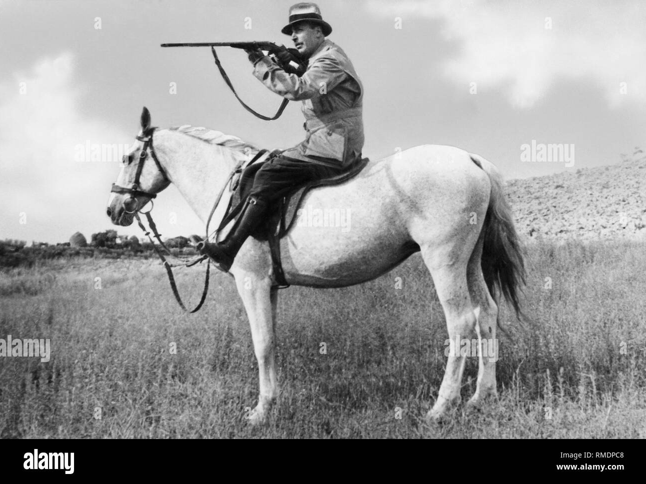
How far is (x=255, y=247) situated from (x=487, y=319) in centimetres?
236

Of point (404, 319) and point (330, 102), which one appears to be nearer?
point (330, 102)

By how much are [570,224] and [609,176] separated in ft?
16.0

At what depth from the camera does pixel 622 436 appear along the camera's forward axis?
178 inches

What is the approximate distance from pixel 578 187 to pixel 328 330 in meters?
12.9

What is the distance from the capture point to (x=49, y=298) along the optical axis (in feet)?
32.3

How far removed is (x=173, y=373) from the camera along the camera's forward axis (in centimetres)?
641

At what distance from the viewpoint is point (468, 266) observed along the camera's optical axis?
562cm

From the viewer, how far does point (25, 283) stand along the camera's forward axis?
35.2ft

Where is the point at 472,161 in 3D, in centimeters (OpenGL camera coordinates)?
(139, 75, -529)

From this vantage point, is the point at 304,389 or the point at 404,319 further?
the point at 404,319

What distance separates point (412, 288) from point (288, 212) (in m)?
4.19

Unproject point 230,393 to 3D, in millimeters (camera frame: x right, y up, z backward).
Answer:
(-881, -1441, -5396)

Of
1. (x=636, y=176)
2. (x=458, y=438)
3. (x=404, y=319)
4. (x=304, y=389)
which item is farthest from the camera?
(x=636, y=176)

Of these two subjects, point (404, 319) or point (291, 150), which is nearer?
point (291, 150)

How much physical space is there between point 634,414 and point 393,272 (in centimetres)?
551

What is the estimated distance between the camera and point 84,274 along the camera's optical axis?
12.6m

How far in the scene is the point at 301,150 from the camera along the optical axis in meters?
5.32

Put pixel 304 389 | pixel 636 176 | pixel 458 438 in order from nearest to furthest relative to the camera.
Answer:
1. pixel 458 438
2. pixel 304 389
3. pixel 636 176

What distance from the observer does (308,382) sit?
6.00m

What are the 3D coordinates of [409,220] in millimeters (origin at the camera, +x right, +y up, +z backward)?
(788, 194, -5155)

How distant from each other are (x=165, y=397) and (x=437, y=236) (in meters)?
3.00

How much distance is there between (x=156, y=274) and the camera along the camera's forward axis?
42.5ft
